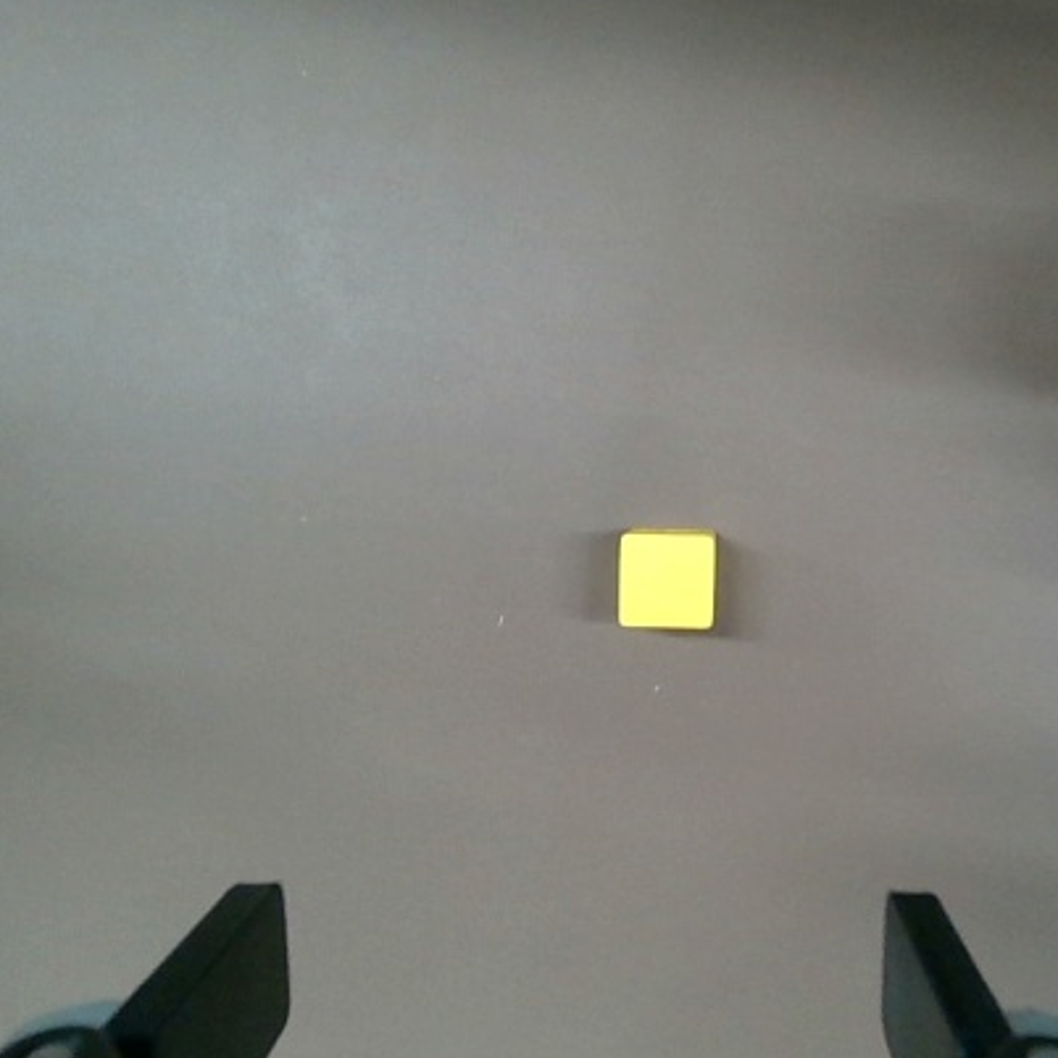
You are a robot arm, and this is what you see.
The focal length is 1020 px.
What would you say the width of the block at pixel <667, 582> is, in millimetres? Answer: Approximately 49mm.
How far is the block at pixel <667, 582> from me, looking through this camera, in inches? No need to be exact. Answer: About 21in from the camera.
